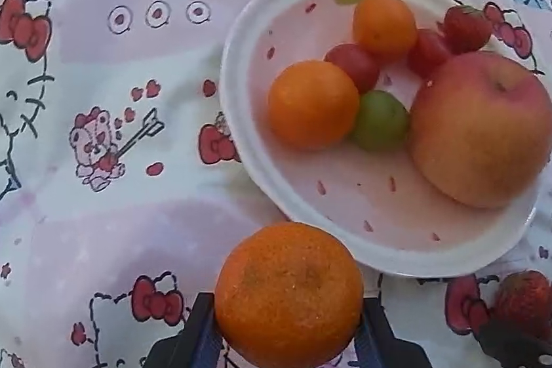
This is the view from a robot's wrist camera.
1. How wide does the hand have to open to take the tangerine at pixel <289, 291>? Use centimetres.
4.0 centimetres
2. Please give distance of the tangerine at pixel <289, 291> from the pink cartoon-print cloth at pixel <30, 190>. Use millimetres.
153 millimetres
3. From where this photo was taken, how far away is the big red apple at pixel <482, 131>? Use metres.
0.162 metres
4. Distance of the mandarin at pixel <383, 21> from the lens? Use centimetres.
20.5 centimetres
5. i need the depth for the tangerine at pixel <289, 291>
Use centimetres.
10.1 centimetres
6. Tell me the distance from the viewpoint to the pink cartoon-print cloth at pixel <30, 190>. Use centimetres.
17.6 centimetres
